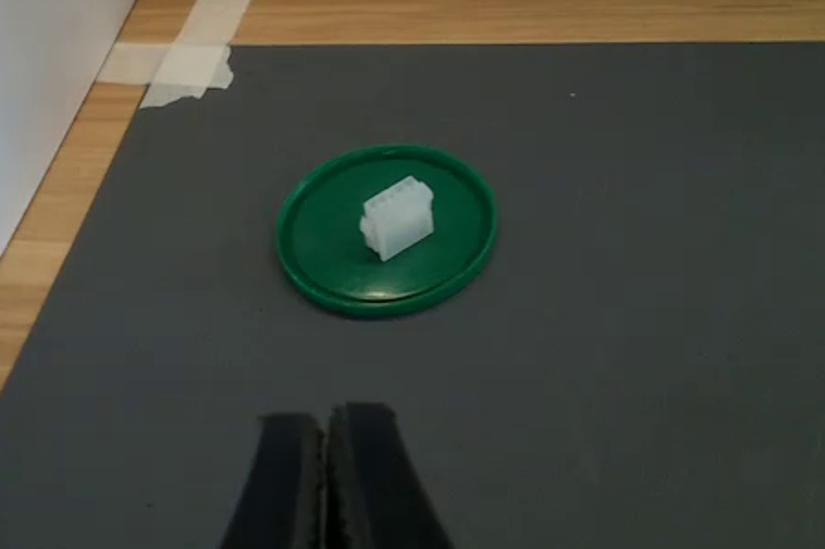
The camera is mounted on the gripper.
[request] Which of the two, the green lid or the white terminal, is physically smaller?
A: the white terminal B: the green lid
[reply] A
[request] Hey, how would you shift the white terminal at <397, 217> so it ends up where the green lid at <318, 256> is? Use the camera's left/right, up/down and forward/back.
A: right 30 millimeters, down 16 millimeters, forward 12 millimeters B: left 30 millimeters, down 16 millimeters, forward 12 millimeters
[reply] B
